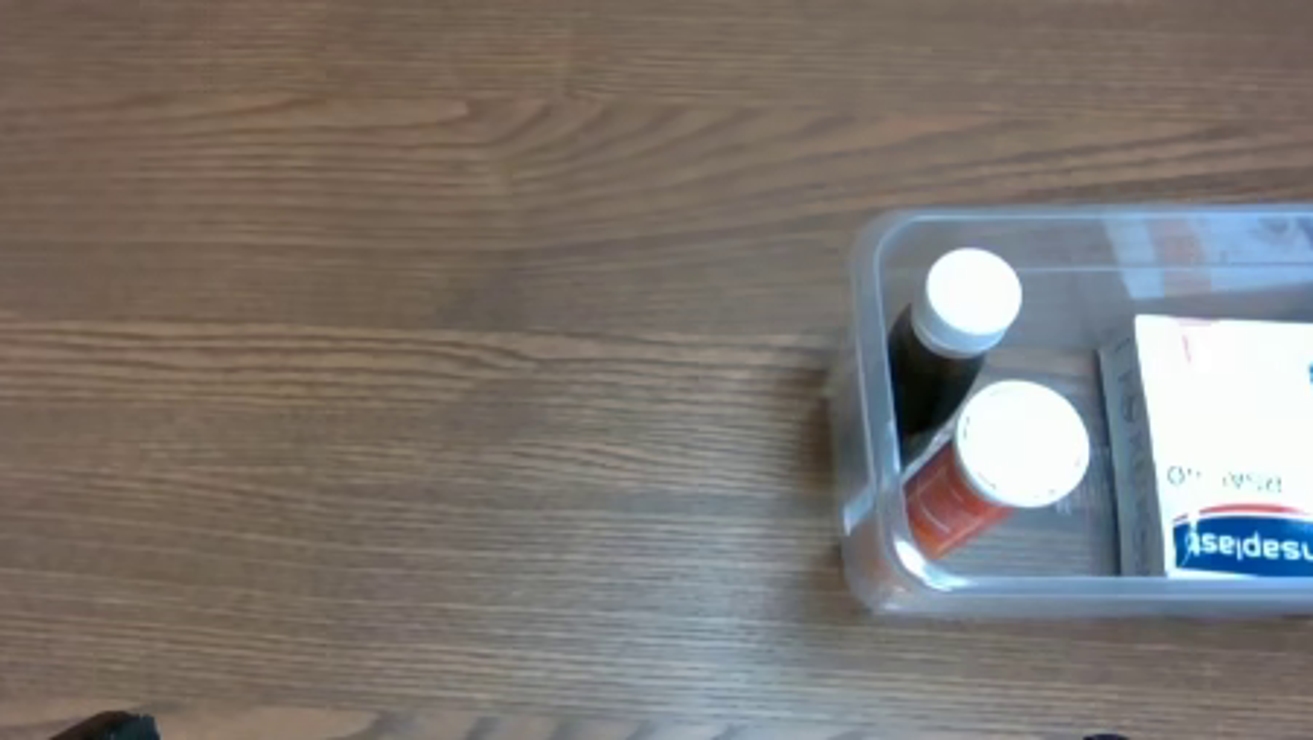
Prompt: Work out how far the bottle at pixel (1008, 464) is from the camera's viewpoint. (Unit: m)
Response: 0.247 m.

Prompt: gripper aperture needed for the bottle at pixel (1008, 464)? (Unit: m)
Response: 0.029 m.

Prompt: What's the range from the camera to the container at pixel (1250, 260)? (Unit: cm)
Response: 34.3 cm.

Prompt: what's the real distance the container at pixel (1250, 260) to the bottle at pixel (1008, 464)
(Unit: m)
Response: 0.177 m.

